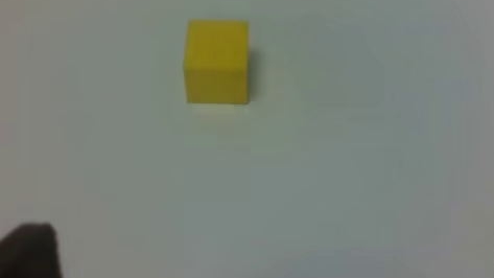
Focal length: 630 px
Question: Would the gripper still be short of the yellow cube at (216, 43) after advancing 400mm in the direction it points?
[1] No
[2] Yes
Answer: [1] No

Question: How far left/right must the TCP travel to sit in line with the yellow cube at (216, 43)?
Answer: 17mm left

